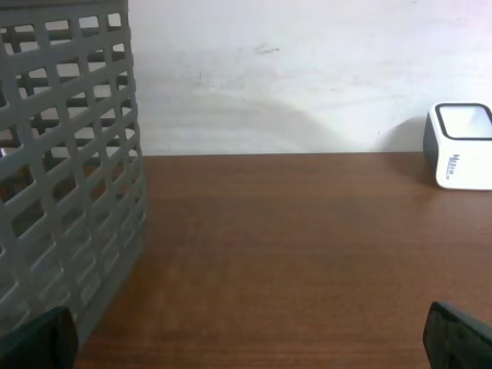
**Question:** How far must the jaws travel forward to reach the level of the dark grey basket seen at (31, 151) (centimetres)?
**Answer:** 10.8

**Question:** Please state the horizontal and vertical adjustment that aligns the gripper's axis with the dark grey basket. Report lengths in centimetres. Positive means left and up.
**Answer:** 11.8, 1.2

